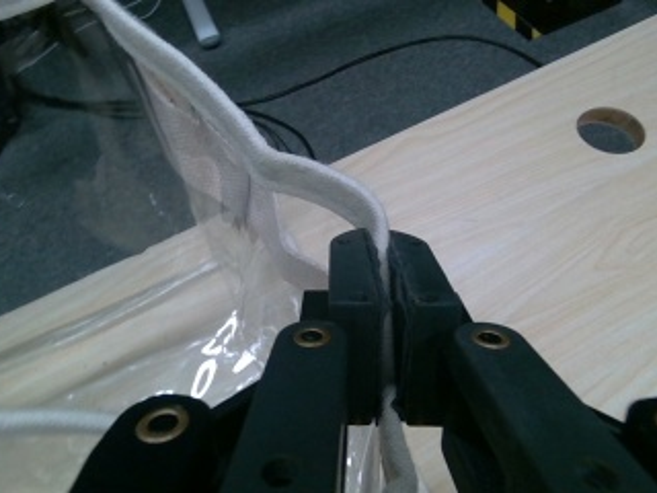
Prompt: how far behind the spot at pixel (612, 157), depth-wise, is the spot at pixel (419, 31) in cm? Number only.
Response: 109.9

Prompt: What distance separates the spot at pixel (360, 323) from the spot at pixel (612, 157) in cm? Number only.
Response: 33.6

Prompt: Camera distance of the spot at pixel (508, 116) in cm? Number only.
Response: 36.1

